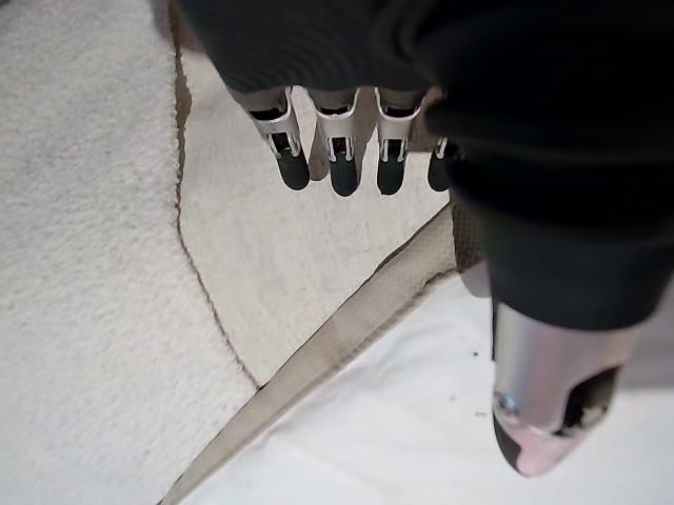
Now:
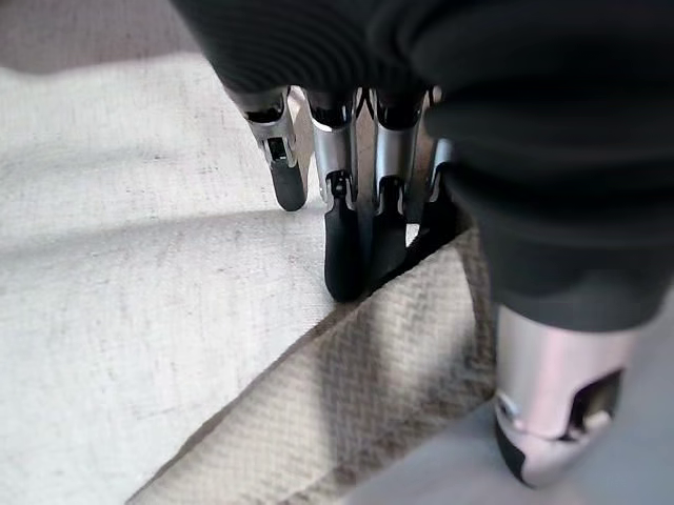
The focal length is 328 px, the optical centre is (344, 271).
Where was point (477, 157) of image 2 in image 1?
on the gripper
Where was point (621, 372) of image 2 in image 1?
on the gripper
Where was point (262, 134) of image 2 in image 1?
on the gripper
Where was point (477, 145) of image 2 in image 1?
on the gripper
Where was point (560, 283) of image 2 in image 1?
on the gripper
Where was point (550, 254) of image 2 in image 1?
on the gripper
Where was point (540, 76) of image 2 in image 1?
on the gripper
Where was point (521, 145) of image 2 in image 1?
on the gripper
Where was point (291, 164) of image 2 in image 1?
on the gripper
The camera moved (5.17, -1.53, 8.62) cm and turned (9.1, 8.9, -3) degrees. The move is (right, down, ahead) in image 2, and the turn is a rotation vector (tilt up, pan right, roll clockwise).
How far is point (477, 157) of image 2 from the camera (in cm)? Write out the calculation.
Same point in image 1: it moves with the camera, so can't triangulate
Estimated depth ~ 6.1 cm
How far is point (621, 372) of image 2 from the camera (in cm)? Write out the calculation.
Same point in image 1: it moves with the camera, so can't triangulate
Estimated depth ~ 7.7 cm
